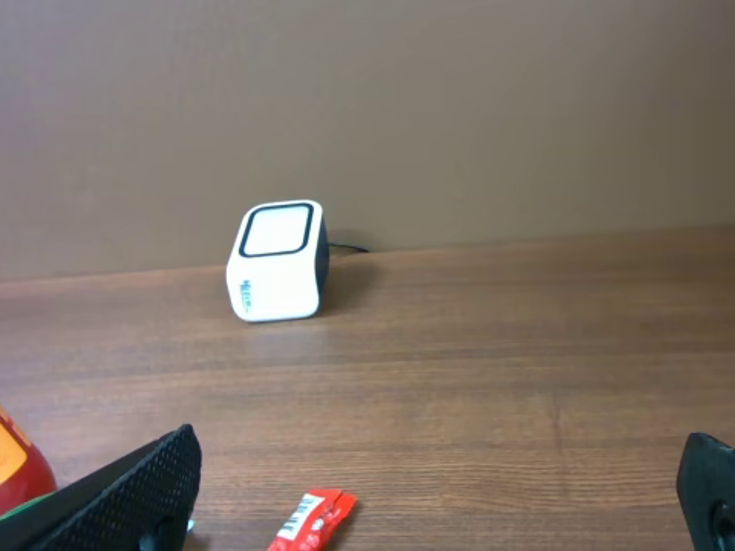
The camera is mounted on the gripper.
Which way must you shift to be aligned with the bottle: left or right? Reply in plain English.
My answer: left.
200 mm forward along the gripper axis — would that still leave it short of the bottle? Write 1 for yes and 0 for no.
0
